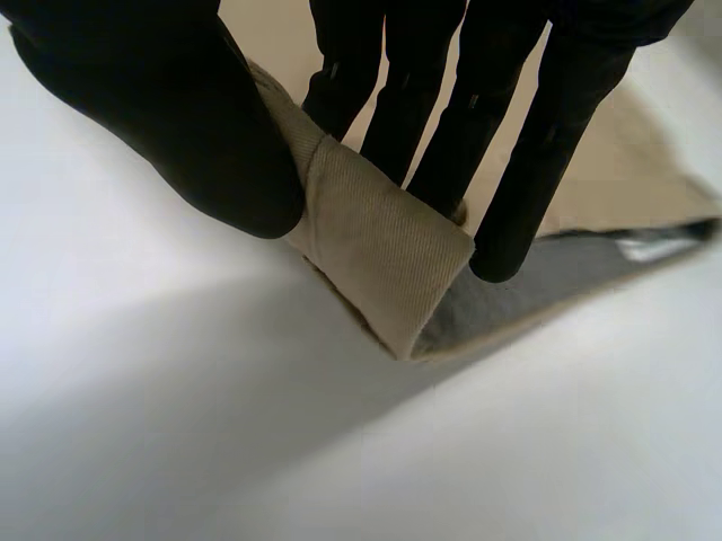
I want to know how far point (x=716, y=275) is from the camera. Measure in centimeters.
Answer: Roughly 38.1 cm.
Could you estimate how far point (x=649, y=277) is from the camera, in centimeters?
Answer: Somewhere near 35.5 cm.
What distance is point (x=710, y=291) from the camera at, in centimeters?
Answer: Point (x=710, y=291) sits about 37.3 cm away.
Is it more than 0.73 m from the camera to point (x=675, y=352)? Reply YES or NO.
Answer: NO
